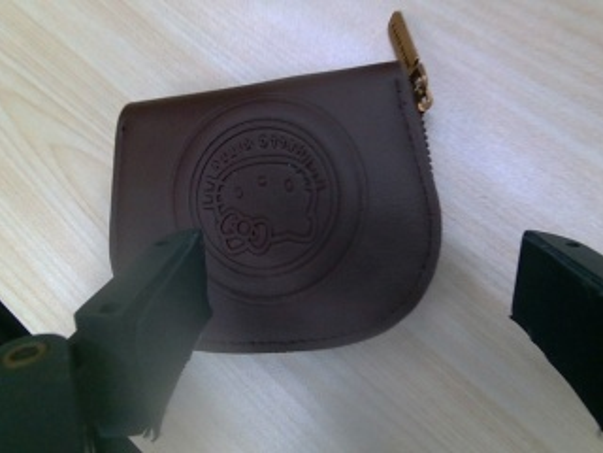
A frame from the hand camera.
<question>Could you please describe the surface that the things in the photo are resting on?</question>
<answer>They are resting on a pale surface with a light wood-grain pattern.</answer>
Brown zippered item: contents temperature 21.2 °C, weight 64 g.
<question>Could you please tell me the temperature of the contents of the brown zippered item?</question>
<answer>The temperature of its contents is 21.2 °C.</answer>
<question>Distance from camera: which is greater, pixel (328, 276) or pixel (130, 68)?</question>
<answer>Pixel (130, 68)</answer>
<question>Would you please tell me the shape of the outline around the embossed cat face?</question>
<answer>The embossed cat face is surrounded by circular rings.</answer>
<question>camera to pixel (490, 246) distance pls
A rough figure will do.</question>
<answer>14 cm</answer>
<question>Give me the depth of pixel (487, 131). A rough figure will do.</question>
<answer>14 cm</answer>
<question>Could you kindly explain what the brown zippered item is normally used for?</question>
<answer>It is normally used for carrying small items such as coins, cards or cash.</answer>
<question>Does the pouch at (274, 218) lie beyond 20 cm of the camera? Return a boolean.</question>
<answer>False</answer>
